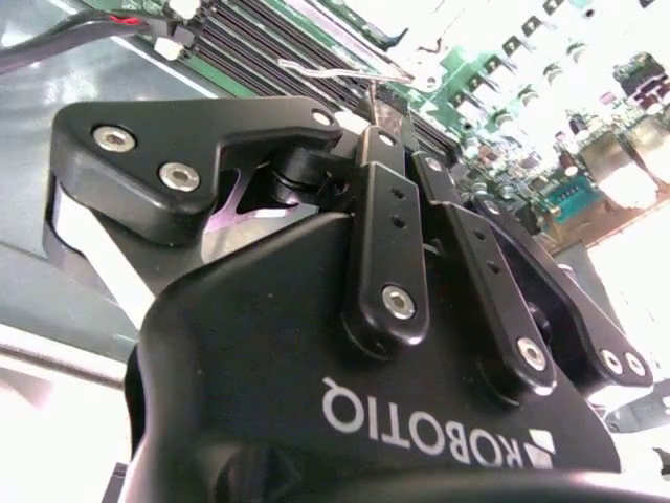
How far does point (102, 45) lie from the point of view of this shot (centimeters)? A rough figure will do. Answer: Depth: 17cm.
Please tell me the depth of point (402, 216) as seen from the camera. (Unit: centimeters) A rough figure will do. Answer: Its depth is about 10cm.
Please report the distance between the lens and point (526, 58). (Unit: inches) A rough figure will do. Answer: 7in or so.
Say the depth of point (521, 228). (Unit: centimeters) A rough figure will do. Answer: About 13cm from the camera.
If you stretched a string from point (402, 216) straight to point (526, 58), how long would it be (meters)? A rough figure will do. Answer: Best guess: 0.12m.
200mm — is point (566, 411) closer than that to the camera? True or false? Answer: True
